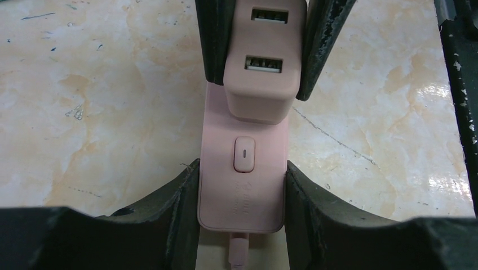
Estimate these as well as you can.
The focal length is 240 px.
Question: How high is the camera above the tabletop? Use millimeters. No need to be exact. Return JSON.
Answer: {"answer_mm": 152}

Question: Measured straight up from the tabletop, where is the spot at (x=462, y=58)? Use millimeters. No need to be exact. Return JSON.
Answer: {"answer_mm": 0}

